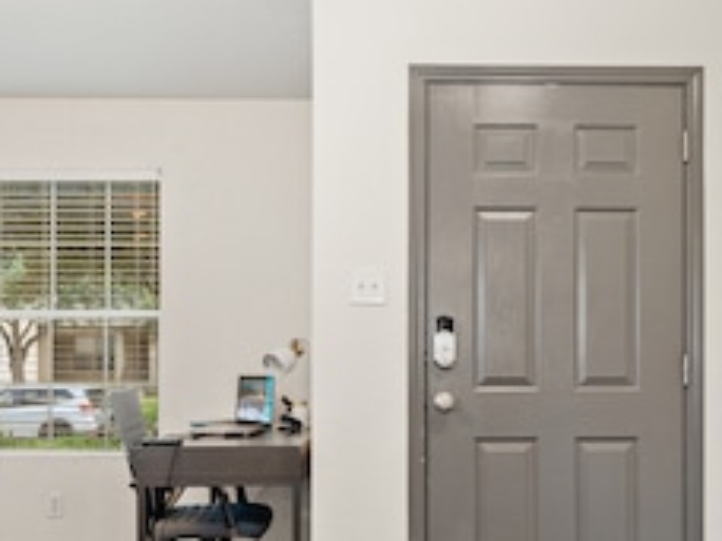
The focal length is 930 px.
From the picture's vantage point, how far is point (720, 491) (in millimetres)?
3140

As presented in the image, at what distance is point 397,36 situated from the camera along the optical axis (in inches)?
133

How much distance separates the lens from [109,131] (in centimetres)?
520

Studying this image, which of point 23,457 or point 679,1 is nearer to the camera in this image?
point 679,1

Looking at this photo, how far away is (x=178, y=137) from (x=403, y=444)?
8.50ft

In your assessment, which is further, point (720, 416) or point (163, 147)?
point (163, 147)

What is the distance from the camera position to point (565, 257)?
10.7ft

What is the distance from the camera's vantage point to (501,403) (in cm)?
323

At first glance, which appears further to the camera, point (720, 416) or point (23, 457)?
point (23, 457)

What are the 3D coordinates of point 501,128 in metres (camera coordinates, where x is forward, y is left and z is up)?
(3.33, -0.51, 0.50)

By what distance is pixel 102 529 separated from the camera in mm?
4946

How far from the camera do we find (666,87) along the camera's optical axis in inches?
130

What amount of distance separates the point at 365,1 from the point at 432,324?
3.83 feet

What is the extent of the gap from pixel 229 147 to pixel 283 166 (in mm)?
304

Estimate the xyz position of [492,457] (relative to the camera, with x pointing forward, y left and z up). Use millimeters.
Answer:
(3222, -476, -668)

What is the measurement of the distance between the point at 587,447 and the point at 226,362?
2.36m

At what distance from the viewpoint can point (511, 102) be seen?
3339mm

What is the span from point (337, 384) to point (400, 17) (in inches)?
51.9

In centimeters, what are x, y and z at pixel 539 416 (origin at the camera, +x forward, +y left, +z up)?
(323, -65, -52)

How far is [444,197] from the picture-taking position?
10.9 ft

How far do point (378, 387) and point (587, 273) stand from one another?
0.85 meters
